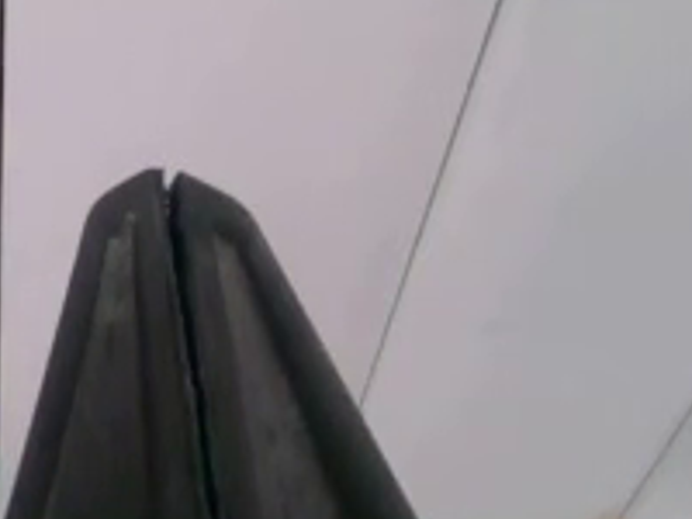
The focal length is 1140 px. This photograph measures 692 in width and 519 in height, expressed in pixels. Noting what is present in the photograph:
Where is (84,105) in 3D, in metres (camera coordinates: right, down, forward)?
(-0.130, -0.077, 0.550)

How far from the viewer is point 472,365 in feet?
2.486

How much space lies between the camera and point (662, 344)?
786mm

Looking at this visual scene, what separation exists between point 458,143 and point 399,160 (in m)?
0.032

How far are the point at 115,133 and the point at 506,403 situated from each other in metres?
0.351

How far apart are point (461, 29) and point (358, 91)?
0.189ft

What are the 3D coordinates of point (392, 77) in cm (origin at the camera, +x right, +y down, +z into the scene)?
(2.0, -9.1, 59.0)

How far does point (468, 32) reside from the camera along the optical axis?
586mm

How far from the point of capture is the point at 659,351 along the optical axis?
2.595ft

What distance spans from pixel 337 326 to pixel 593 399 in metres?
0.207

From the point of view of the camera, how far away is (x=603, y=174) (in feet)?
2.208

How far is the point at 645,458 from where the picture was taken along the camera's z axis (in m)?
0.864

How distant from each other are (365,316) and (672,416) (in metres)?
0.258

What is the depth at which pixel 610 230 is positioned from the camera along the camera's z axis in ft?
2.310

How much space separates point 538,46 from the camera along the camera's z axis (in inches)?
23.72

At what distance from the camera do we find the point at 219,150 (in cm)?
59.0

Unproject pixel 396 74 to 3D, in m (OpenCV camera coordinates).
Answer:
(0.022, -0.093, 0.591)
